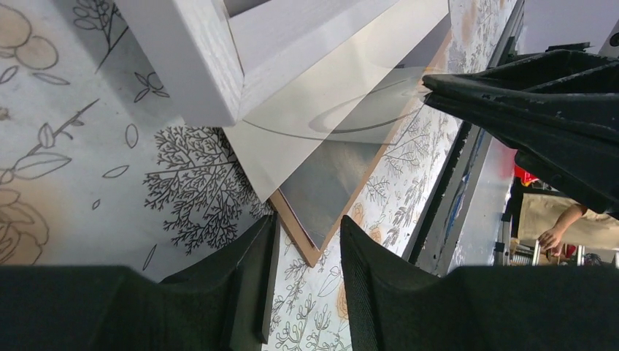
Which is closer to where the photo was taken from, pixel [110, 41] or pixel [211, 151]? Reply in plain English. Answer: Of pixel [211, 151] and pixel [110, 41], the one nearer the lens is pixel [110, 41].
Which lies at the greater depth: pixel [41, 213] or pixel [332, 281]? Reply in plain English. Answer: Of pixel [41, 213] and pixel [332, 281], the one with the larger depth is pixel [332, 281].
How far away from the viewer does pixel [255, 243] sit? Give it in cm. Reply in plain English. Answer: The image puts pixel [255, 243] at a depth of 10 centimetres.
